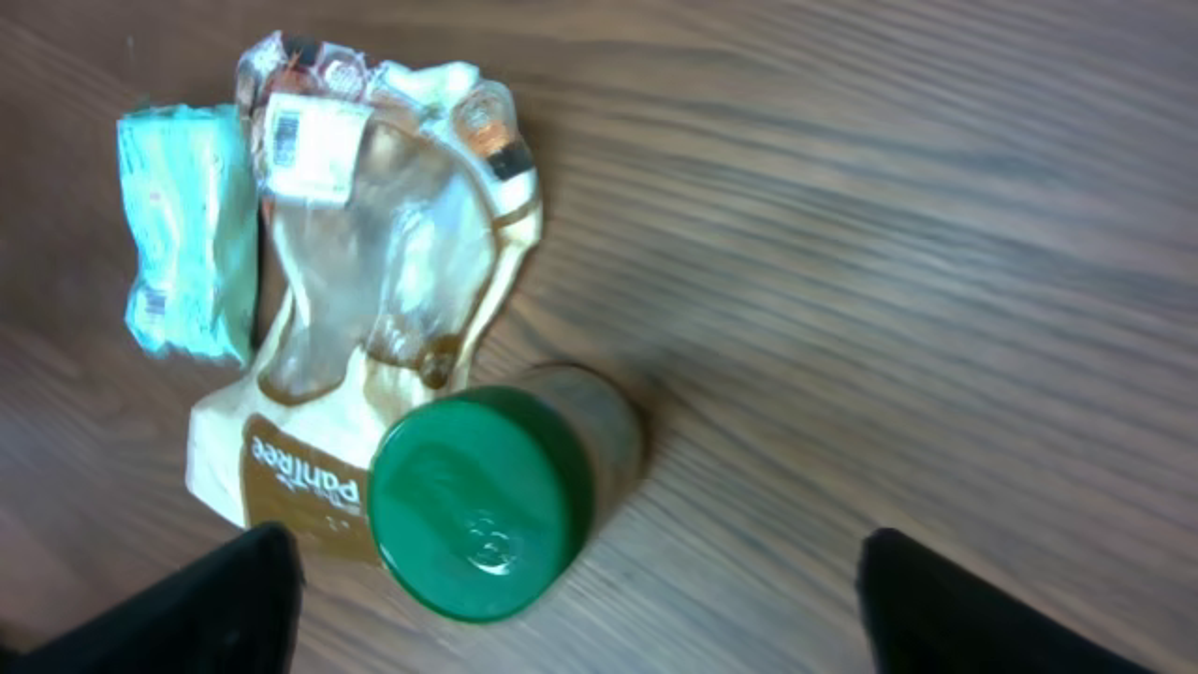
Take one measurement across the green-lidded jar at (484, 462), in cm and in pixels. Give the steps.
Physical span ≈ 5.8 cm
Endpoints: (427, 405), (575, 553)
Apparent span = √((575 - 427)² + (553 - 405)²) = 209 px
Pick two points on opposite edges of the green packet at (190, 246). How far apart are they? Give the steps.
Physical span ≈ 12.0 cm
Endpoints: (184, 107), (196, 356)
Apparent span = √((196 - 184)² + (356 - 107)²) = 249 px
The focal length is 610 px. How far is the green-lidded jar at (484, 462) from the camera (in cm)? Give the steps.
Distance from the camera = focal length · physical span / apparent span = 610 · 5.8 / 209 = 16.9 cm
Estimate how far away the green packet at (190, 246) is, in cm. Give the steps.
Distance from the camera = focal length · physical span / apparent span = 610 · 12.0 / 249 = 29.4 cm
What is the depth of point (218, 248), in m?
0.275
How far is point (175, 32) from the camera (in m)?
0.311
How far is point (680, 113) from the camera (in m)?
0.227
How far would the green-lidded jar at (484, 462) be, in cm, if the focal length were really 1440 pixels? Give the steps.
Distance from the camera = focal length · physical span / apparent span = 1440 · 5.8 / 209 = 40.0 cm
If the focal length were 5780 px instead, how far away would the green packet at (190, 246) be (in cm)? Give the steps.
Distance from the camera = focal length · physical span / apparent span = 5780 · 12.0 / 249 = 278.6 cm
